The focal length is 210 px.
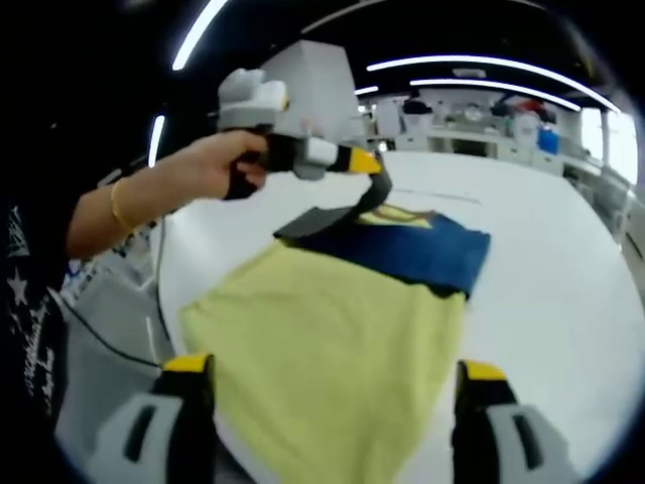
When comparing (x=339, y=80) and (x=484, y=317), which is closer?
(x=484, y=317)

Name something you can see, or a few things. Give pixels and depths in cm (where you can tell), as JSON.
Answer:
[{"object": "yellow template", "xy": [323, 353], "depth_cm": 19.2}, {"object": "white table", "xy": [563, 293]}, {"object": "garment", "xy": [403, 242], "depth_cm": 30.4}]

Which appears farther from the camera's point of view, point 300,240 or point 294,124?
point 294,124

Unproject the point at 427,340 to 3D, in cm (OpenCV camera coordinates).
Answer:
(8.9, 7.3, 17.2)

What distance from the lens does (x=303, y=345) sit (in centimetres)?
20.5

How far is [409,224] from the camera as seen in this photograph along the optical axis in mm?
341

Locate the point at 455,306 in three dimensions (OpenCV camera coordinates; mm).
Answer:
(127, 46, 188)

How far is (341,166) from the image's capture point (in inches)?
7.65

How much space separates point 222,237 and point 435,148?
8.524 ft

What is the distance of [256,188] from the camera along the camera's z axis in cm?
19.5

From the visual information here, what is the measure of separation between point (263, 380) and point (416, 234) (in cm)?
29.0

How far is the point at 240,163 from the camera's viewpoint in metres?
0.174

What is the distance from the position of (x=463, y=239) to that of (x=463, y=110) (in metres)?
6.144

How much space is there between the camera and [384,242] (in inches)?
12.45

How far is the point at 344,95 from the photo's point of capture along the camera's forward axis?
251.8 centimetres

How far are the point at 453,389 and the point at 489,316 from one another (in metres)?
0.092

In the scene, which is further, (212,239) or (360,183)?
(360,183)

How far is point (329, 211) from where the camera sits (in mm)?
463
